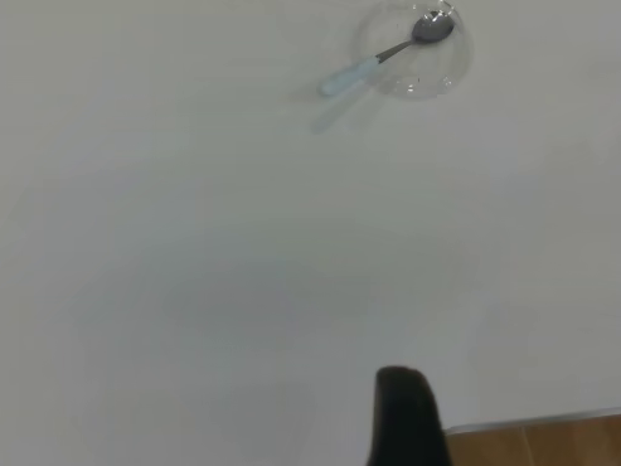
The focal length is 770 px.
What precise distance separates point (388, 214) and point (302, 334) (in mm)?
103

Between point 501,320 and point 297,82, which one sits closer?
point 501,320

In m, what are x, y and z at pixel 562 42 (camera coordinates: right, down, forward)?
(0.188, -0.143, 0.591)

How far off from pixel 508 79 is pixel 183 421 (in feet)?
1.10

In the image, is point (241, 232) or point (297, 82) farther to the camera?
point (297, 82)

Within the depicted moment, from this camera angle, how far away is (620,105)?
0.57 meters

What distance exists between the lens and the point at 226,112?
1.827ft

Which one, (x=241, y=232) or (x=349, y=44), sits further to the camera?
(x=349, y=44)

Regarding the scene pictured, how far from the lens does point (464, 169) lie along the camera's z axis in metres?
0.54

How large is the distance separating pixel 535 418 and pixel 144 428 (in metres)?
0.23

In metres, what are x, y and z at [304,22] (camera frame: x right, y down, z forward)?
(-0.005, -0.162, 0.596)

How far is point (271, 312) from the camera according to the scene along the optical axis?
489mm

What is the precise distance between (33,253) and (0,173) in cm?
6.9

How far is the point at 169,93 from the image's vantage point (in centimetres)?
56.2

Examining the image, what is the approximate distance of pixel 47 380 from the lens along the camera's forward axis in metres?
0.47

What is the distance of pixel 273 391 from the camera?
467 millimetres

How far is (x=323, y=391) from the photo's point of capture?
46.8cm

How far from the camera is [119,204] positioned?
1.708ft

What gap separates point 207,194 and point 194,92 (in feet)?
0.28

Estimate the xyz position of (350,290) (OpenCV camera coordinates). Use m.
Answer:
(0.026, 0.037, 0.498)

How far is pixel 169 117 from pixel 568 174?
11.10 inches
